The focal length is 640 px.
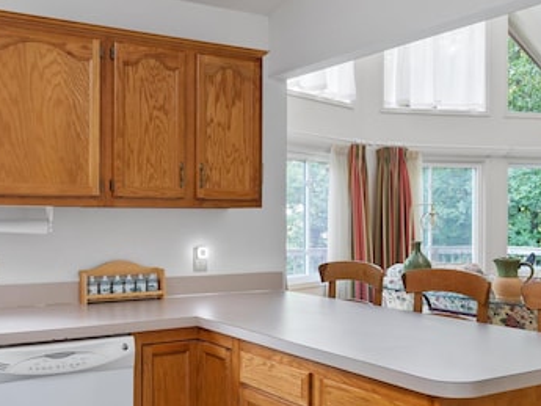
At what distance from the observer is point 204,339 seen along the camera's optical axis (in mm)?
2582

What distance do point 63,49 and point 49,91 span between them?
191mm

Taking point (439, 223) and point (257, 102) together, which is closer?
point (257, 102)

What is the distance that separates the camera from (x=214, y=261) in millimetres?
3395

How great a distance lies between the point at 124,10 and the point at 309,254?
3.69 meters

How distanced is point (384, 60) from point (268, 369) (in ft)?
19.1

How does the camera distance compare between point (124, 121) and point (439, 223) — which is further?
point (439, 223)

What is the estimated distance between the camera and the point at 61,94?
8.49ft

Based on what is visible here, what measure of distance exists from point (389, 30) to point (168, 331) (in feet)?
5.26

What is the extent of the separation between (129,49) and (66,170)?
24.2 inches

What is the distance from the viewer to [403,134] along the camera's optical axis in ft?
24.7

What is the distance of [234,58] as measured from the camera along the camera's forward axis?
10.3 feet

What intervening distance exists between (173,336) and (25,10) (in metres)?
1.62

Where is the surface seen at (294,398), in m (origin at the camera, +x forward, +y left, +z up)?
(2.09, -0.07, -0.64)

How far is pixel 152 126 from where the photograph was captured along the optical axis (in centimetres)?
286

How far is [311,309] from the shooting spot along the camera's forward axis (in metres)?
2.80

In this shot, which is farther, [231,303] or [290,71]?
[290,71]

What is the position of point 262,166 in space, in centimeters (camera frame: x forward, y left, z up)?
(339, 5, 19)

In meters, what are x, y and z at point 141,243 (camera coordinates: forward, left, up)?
(3.13, 0.64, -0.20)

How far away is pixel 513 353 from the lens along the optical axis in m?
1.95

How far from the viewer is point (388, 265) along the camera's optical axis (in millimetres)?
7015

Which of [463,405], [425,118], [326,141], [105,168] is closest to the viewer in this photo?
[463,405]

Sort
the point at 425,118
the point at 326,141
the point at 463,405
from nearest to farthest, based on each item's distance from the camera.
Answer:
1. the point at 463,405
2. the point at 326,141
3. the point at 425,118
